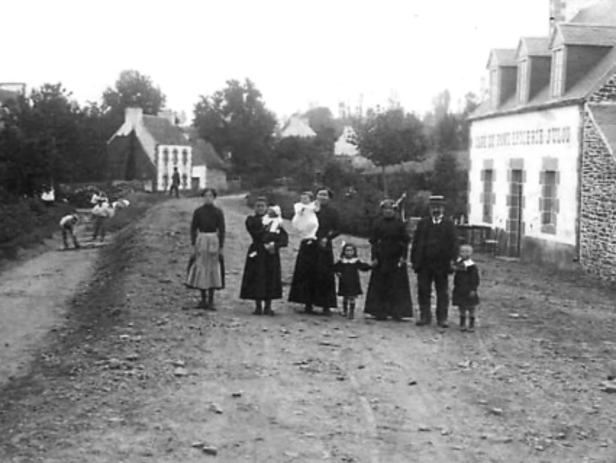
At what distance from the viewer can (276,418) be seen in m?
7.01

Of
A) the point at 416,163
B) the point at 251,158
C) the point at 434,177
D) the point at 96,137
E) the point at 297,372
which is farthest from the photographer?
the point at 416,163

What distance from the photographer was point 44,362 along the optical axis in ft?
30.8

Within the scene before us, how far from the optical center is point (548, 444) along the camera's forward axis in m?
6.72

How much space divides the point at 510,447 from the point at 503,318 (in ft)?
19.3

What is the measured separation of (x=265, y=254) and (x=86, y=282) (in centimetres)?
627

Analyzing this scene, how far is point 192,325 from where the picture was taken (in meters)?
10.5

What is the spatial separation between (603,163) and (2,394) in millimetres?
13269

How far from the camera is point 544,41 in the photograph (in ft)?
73.8

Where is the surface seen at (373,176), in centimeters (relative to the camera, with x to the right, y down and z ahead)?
(276, -233, 3650)

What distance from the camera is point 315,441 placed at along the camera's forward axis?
6.52 m

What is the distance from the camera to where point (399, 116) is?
121 ft

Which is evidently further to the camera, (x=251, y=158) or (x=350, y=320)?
(x=251, y=158)

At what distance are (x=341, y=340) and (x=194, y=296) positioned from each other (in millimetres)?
3493

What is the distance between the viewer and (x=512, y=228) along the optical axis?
22.7 m

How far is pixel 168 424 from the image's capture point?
268 inches

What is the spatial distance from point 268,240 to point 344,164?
21.0 m

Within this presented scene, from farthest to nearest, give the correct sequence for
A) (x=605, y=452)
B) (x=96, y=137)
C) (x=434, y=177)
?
(x=434, y=177) > (x=96, y=137) > (x=605, y=452)

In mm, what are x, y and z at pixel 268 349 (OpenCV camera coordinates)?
(-420, 1260, 9320)

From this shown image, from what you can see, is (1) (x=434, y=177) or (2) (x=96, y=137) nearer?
(2) (x=96, y=137)

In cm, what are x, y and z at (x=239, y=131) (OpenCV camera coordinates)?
(-144, -212, 1837)

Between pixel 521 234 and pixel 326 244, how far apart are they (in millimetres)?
11812

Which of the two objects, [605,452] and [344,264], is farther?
[344,264]
